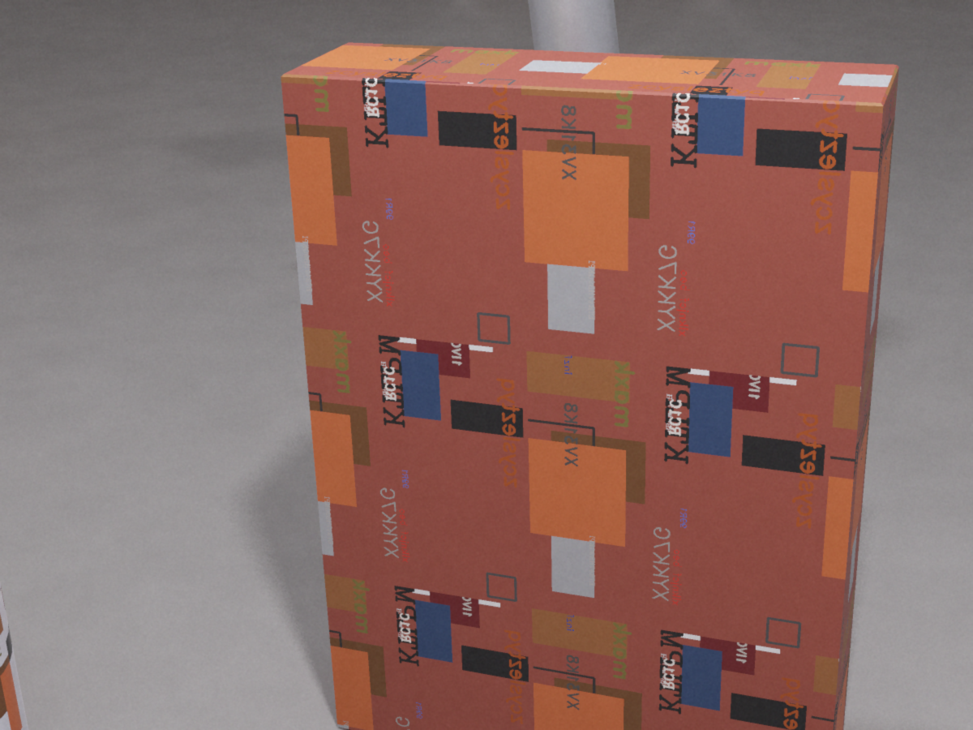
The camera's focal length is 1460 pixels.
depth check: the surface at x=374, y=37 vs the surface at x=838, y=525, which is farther The surface at x=374, y=37.
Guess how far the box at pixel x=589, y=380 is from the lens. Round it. 51 cm.
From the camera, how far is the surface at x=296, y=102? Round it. 50 cm.
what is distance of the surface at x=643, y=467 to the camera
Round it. 51 cm.
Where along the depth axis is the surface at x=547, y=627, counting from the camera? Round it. 56 cm.
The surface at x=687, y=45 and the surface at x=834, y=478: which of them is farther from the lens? The surface at x=687, y=45.
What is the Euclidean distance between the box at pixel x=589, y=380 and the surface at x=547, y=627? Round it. 11 cm.
